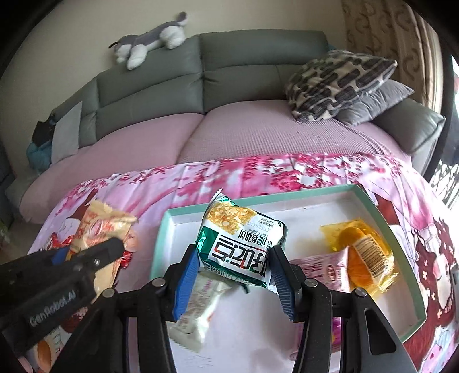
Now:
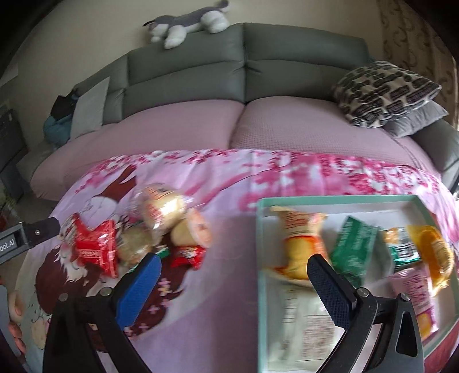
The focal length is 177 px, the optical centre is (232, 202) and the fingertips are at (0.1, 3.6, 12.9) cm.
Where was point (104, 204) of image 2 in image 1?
[74, 223]
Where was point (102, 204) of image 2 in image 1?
[72, 224]
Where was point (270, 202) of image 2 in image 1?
[173, 212]
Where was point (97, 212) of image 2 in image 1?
[69, 231]
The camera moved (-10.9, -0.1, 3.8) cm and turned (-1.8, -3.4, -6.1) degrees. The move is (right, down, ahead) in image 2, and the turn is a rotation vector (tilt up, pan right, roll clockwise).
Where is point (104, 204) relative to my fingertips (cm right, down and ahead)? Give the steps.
In image 1: (74, 223)
Lens distortion: too large to triangulate
Estimated depth ≈ 24.9 cm
Right of the camera ≈ -22.2 cm
Down from the camera ≈ 0.3 cm
From the fingertips = (right, down, depth) − fingertips = (-22.2, 0.3, 24.9) − (0.1, 3.6, 12.9) = (-22.3, -3.3, 12.0) cm
Between the fingers? no
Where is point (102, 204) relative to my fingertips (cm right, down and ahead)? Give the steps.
In image 1: (72, 224)
Lens distortion: too large to triangulate
Estimated depth ≈ 24.9 cm
Right of the camera ≈ -22.7 cm
Down from the camera ≈ 0.4 cm
From the fingertips = (right, down, depth) − fingertips = (-22.7, 0.4, 24.9) − (0.1, 3.6, 12.9) = (-22.8, -3.2, 12.0) cm
Between the fingers? no
